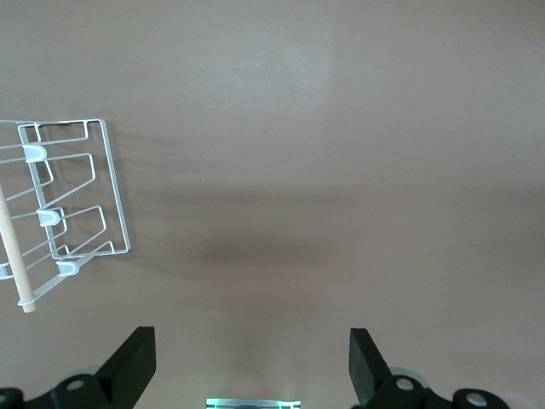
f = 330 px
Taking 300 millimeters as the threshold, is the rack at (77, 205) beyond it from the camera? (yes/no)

yes

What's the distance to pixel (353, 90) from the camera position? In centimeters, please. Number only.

52.0

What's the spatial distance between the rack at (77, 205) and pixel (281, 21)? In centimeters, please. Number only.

44.8

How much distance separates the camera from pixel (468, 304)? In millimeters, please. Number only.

629

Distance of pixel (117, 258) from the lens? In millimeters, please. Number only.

588

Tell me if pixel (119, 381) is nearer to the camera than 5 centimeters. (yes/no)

no

